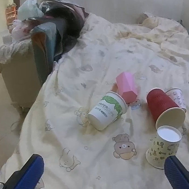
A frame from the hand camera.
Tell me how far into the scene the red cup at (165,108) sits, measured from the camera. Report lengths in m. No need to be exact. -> approx. 0.32 m
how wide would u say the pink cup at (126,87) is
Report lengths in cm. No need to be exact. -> approx. 6 cm
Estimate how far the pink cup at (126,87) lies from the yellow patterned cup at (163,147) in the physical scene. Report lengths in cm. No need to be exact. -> approx. 23 cm
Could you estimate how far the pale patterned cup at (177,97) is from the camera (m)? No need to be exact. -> approx. 0.38 m
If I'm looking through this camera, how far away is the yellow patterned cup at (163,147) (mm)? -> approx. 249 mm
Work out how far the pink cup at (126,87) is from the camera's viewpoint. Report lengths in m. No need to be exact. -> approx. 0.42 m
